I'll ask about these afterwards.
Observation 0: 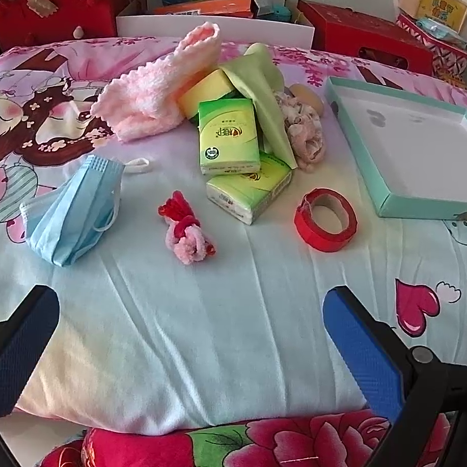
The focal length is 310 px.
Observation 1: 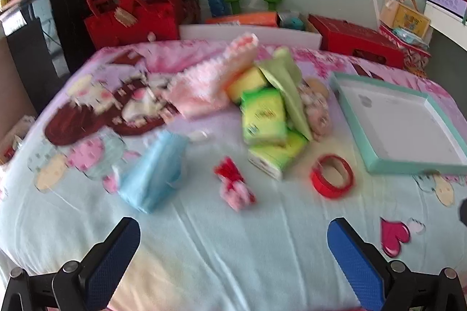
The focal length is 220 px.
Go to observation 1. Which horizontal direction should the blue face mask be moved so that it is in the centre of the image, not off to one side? Right
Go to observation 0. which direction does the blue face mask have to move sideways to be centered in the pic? Right
